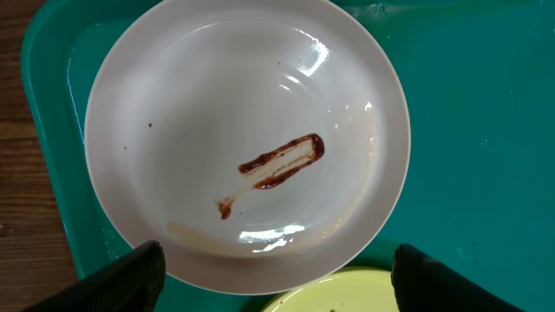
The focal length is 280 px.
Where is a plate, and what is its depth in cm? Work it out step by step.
Pixel: (247, 134)
Endpoints: (85, 146), (408, 146)
Span in the image = 408 - 85 = 323 px
Real span ~ 18.7 cm
Distance from the camera = focal length * real span / span in the image = 280 * 18.7 / 323 = 16.2 cm
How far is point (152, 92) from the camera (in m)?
0.17
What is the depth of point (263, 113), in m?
0.17
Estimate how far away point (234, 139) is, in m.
0.18
